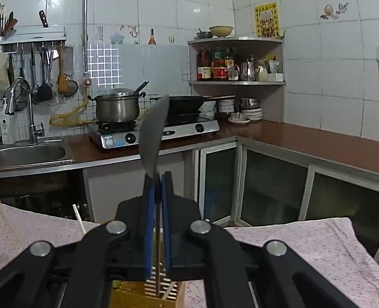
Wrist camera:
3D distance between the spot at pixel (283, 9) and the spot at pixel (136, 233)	198.0 centimetres
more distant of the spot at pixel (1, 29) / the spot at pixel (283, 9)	The spot at pixel (283, 9)
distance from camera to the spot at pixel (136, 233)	8.5 centimetres
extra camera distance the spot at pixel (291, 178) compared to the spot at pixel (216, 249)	116.9 centimetres
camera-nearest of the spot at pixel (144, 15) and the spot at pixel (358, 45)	The spot at pixel (358, 45)
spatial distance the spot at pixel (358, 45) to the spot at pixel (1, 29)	218.7 centimetres
